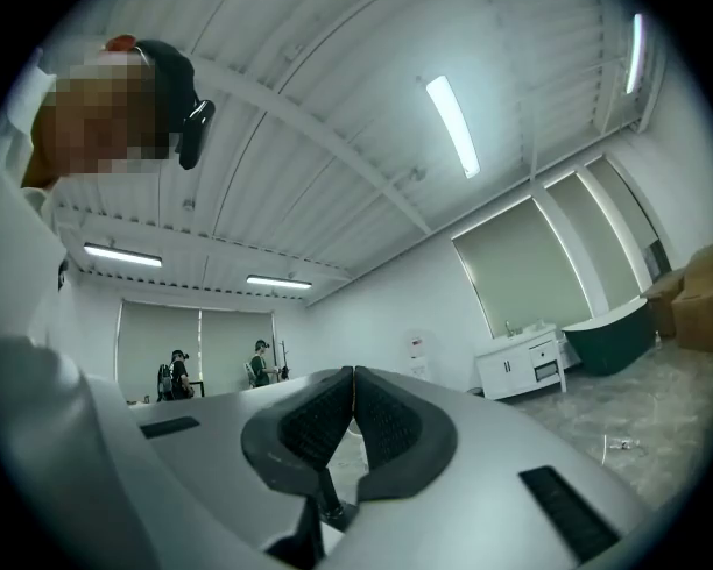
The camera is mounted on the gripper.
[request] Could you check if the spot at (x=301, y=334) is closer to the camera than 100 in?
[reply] no
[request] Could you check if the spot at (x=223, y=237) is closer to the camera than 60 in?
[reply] no
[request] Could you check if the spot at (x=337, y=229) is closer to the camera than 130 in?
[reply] yes
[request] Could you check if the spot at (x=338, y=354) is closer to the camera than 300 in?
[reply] yes
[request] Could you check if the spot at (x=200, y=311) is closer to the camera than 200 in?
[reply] yes
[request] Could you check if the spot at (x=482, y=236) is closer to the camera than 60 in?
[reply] no
